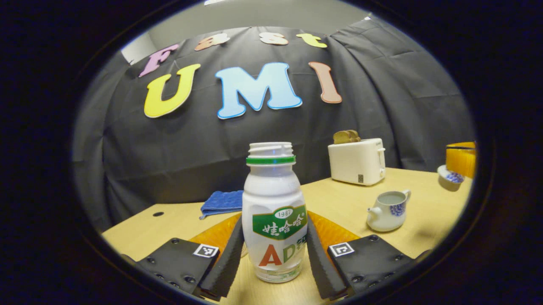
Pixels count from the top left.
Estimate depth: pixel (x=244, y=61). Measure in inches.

21.3

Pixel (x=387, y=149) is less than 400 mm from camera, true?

nope

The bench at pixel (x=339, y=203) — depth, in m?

0.323

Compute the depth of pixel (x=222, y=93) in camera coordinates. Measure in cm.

52.5

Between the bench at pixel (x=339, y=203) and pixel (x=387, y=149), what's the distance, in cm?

53.7

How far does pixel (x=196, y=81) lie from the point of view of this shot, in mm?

506

